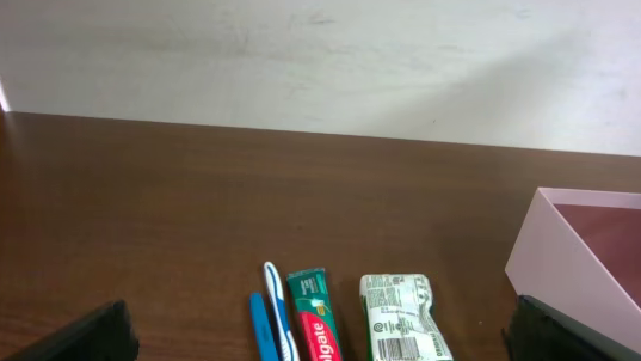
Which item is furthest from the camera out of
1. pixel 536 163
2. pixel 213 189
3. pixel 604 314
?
pixel 536 163

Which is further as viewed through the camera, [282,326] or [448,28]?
[448,28]

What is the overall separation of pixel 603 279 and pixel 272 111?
1.630 feet

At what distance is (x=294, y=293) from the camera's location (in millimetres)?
318

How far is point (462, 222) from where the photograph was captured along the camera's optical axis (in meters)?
0.432

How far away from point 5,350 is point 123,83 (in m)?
0.455

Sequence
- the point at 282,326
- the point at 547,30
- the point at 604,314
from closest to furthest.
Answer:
the point at 604,314
the point at 282,326
the point at 547,30

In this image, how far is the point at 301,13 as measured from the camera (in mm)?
550

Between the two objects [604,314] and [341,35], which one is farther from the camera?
[341,35]

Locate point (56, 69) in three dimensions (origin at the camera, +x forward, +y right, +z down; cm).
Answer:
(62.0, -42.2, -17.7)

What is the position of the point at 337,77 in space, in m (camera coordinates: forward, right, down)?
(0.591, 0.026, -0.157)

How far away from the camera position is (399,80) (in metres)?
0.585

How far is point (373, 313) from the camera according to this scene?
0.915ft

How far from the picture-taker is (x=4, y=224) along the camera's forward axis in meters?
0.395

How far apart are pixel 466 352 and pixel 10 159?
58.9cm

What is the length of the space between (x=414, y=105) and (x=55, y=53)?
0.569 meters

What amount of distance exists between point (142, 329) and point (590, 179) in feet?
1.902

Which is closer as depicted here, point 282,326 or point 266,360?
point 266,360

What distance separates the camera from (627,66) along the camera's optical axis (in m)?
0.549

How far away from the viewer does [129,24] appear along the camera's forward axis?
0.577 m

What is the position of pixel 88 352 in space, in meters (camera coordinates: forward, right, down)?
(0.078, -0.047, 0.034)

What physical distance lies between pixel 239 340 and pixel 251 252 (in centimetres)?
9.9

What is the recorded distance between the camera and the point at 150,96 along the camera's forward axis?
62.8cm
